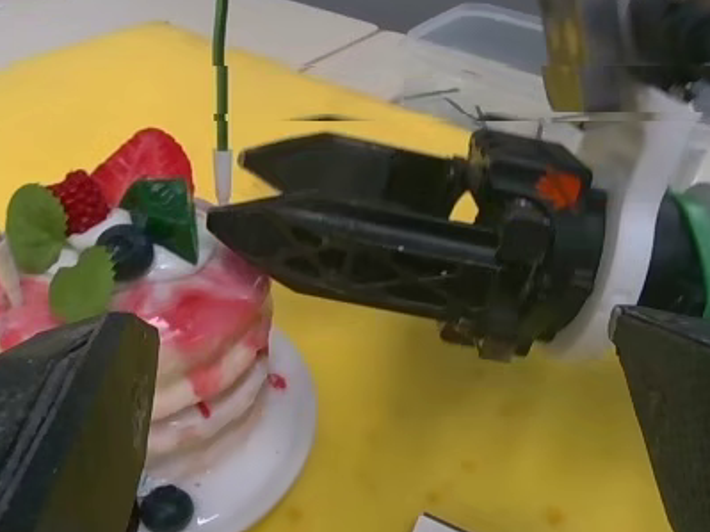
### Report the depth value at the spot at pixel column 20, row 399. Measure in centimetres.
6.8 cm

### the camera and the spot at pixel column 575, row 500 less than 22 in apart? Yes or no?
Yes

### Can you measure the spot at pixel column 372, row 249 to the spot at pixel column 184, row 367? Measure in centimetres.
5.9 cm

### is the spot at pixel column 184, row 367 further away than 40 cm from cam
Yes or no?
No

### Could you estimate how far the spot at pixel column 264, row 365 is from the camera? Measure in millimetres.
216 mm

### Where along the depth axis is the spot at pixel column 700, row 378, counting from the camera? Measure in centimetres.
8.0 cm

